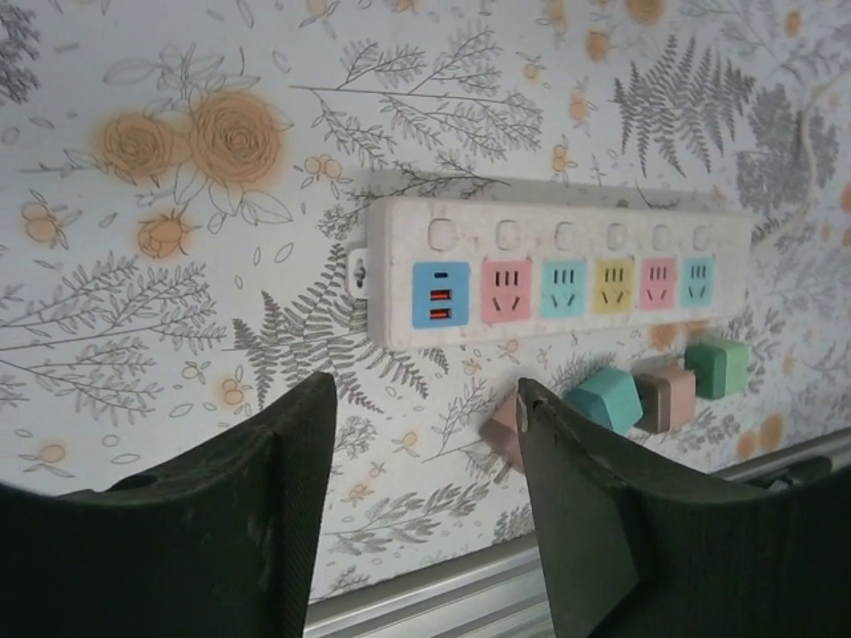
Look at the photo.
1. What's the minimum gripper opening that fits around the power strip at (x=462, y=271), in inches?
About 2.9 in across.
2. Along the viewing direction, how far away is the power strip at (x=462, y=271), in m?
Somewhere near 0.277 m.
